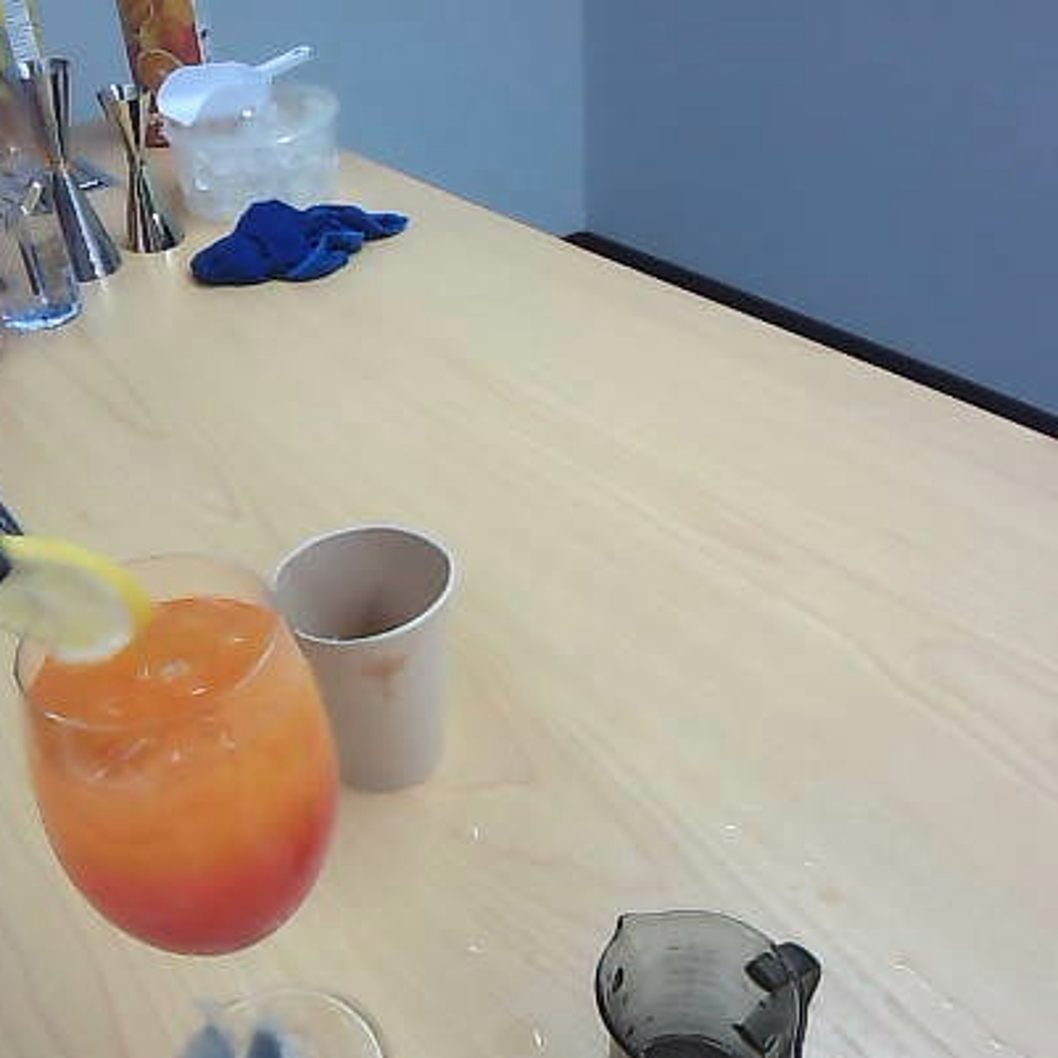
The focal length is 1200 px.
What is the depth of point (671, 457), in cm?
68.4
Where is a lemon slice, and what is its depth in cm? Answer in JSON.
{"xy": [56, 592], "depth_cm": 29.4}
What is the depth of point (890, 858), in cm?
45.1
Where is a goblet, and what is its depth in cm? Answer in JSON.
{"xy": [188, 777], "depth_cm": 27.4}
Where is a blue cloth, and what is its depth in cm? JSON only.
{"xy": [304, 233], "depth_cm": 96.9}
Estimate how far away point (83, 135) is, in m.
1.218
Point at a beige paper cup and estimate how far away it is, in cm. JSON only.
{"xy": [375, 650], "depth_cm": 44.7}
